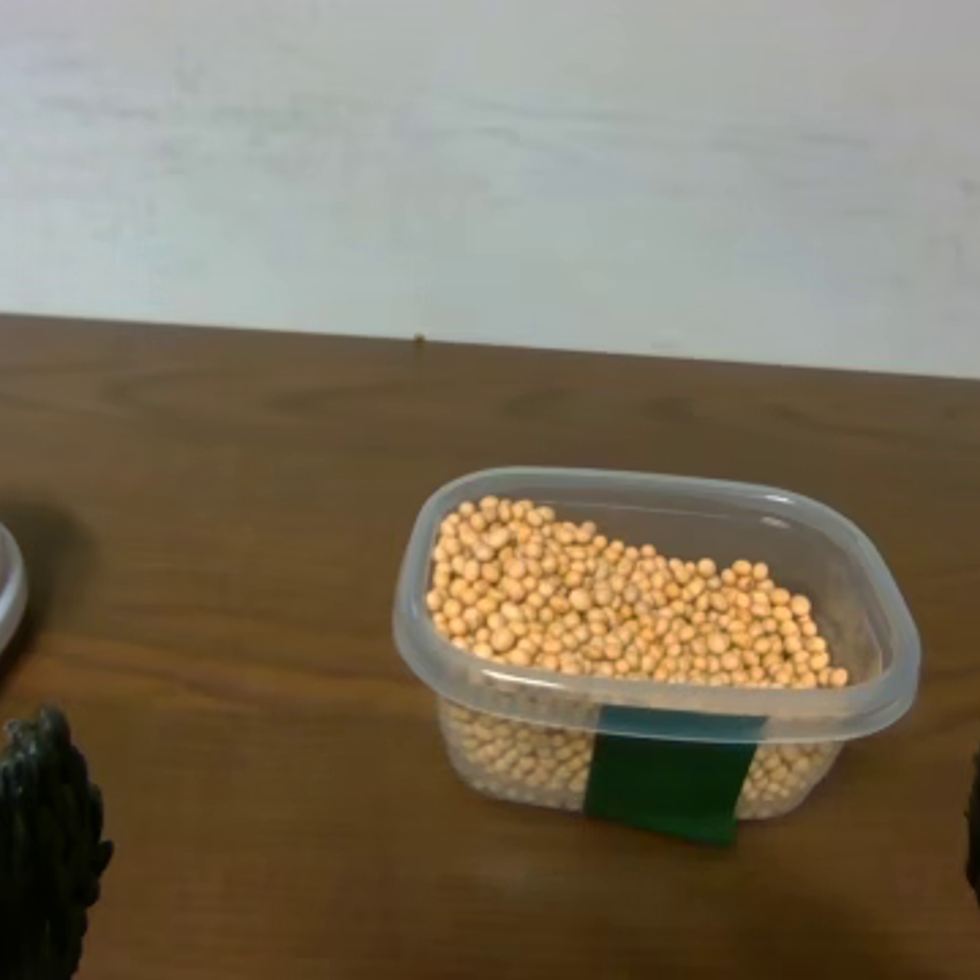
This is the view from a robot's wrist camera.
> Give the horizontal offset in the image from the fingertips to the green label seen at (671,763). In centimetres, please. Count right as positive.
4.6
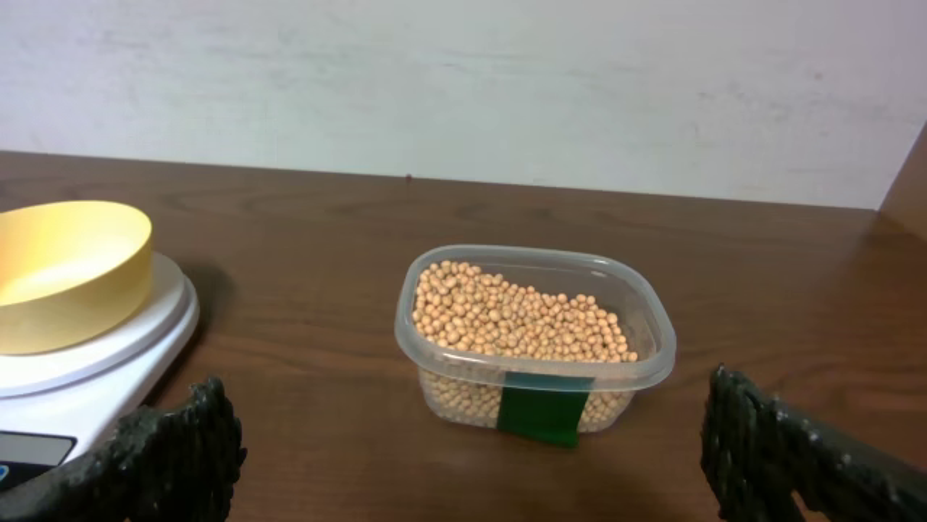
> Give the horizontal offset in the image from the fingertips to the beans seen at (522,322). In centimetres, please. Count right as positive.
3.7
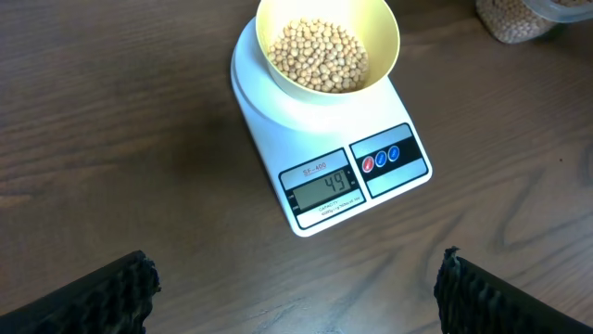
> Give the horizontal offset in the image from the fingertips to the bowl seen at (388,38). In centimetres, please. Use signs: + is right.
7.8
